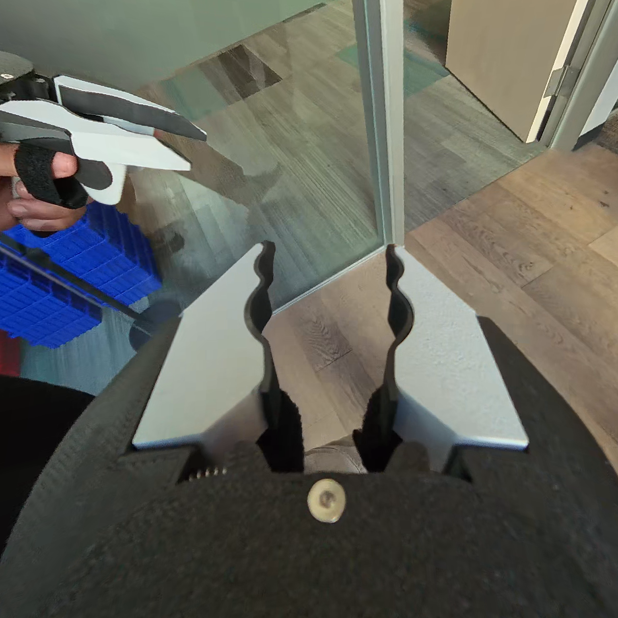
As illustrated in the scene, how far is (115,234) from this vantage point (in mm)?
1439

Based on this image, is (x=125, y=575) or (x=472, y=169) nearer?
(x=125, y=575)

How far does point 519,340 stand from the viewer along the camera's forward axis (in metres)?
1.081

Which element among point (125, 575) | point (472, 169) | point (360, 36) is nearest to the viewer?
point (125, 575)

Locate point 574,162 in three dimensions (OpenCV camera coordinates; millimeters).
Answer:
(1239, -683, 1339)

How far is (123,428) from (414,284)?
8.5 cm

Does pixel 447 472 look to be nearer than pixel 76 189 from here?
Yes

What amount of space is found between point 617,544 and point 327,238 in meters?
1.511

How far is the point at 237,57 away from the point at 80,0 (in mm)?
269

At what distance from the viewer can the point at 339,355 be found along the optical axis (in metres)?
1.238

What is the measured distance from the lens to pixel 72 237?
127.1 cm

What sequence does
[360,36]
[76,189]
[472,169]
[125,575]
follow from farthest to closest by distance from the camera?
[472,169], [360,36], [76,189], [125,575]

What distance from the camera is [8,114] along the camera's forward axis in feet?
0.601

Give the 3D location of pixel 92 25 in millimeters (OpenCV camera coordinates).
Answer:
(-355, -468, 515)

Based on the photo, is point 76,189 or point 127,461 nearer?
point 127,461

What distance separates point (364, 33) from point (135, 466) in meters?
0.941

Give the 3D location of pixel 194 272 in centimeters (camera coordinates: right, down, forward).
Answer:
(-56.4, -19.2, 164.2)

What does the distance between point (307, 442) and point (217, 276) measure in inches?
34.75

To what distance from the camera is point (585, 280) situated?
1.103 meters

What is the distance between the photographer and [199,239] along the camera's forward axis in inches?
68.69

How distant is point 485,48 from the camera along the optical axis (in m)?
1.484

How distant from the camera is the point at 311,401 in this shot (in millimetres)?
1188
